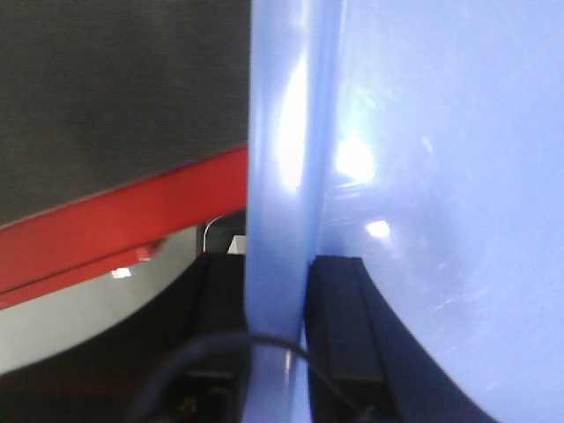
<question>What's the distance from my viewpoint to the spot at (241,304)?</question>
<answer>9.2 cm</answer>
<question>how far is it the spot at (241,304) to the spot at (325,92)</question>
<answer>6.3 cm</answer>
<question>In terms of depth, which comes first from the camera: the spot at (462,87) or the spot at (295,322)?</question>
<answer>the spot at (295,322)</answer>
